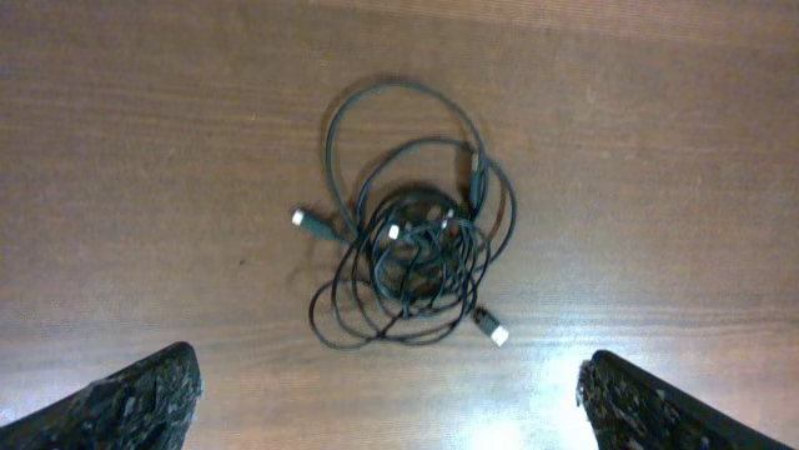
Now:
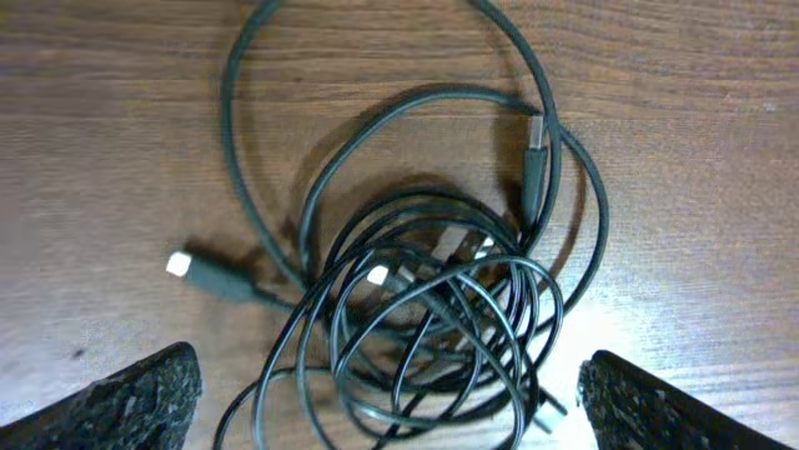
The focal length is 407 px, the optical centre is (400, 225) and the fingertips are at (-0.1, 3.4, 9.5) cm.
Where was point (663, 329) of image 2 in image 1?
[556, 279]
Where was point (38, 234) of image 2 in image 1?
[234, 199]
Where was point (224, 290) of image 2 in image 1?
[317, 233]
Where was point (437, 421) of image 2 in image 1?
[423, 309]
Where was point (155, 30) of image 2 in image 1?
[298, 109]
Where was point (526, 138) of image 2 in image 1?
[470, 164]
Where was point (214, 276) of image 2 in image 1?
[314, 224]
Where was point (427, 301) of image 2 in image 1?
[419, 240]
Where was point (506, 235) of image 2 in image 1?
[462, 214]
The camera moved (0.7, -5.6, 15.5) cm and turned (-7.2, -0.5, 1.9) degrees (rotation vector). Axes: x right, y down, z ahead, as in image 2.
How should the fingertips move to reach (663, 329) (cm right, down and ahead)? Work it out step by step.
Match in image 1: (556, 279)
Lens distortion: small
With the camera's turn undone = (556, 279) rotated by (7.2, 0.5, -1.9) degrees = (560, 222)
Parallax in y = 222 - 329 = -107 px
Pixels from centre = 222 - 225 = -3 px
Depth = (focal length * move down - pixels from centre * move ahead) / parallax = (407 * (-5.6) - (-3) * 15.5) / (-107) = (-2279.2 - (-46.5)) / (-107) = -2232.7 / (-107) = 20.9 cm
Right of the camera: about 13.7 cm
Down from the camera: about 5.4 cm
From the fingertips = (right, down, depth) - fingertips = (13.7, 5.4, 20.9) - (-0.1, 3.4, 9.5) = (13.8, 2.0, 11.4) cm
Between the fingers? no
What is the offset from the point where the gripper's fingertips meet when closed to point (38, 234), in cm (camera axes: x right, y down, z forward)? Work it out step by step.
Match in image 1: (234, 199)
Lens distortion: small
With the camera's turn undone = (234, 199) rotated by (7.2, 0.5, -1.9) degrees = (234, 153)
Parallax in x = 234 - 38 = 196 px
Pixels from centre = 234 - 400 = -166 px
Depth = (focal length * move right - pixels from centre * move ahead) / parallax = (407 * 0.7 - (-166) * 15.5) / 196 = (284.9 - (-2573)) / 196 = 2857.9 / 196 = 14.6 cm
Right of the camera: about -13.2 cm
Down from the camera: about 0.3 cm
From the fingertips = (right, down, depth) - fingertips = (-13.2, 0.3, 14.6) - (-0.1, 3.4, 9.5) = (-13.1, -3.1, 5.1) cm
Between the fingers? no
